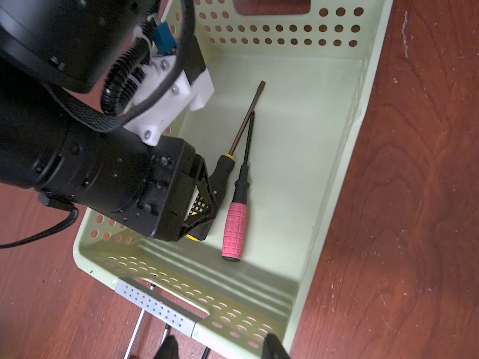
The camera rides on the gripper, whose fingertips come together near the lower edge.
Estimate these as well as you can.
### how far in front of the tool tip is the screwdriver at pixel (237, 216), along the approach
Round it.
6 in

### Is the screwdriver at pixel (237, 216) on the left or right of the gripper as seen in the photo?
right

